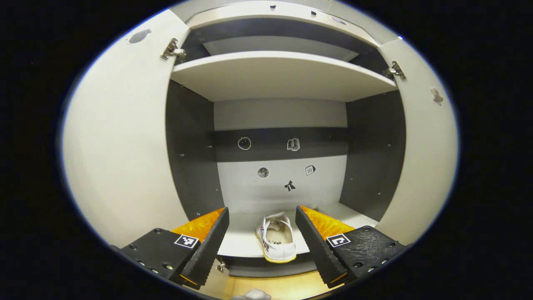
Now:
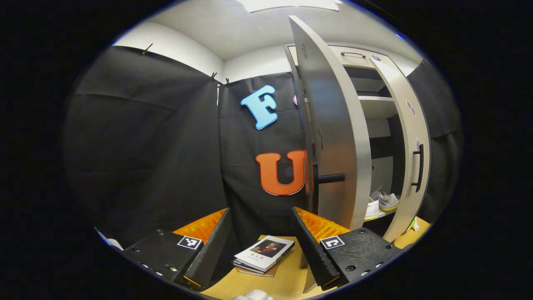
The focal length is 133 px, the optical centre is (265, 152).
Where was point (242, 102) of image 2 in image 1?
hidden
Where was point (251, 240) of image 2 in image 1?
hidden
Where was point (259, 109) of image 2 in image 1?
hidden
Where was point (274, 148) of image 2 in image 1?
hidden
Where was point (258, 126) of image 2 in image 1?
hidden
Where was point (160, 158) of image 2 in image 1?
out of view
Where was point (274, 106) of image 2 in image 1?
hidden
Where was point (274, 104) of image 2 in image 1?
hidden
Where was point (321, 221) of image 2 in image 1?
on the gripper
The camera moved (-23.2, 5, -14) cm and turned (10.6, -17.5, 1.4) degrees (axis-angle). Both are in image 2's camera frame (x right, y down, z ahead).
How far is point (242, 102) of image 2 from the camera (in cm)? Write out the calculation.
Match in image 1: hidden, so can't triangulate
Estimated depth ≈ 87.2 cm
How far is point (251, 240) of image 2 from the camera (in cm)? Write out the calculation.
Match in image 1: hidden, so can't triangulate
Estimated depth ≈ 81.7 cm
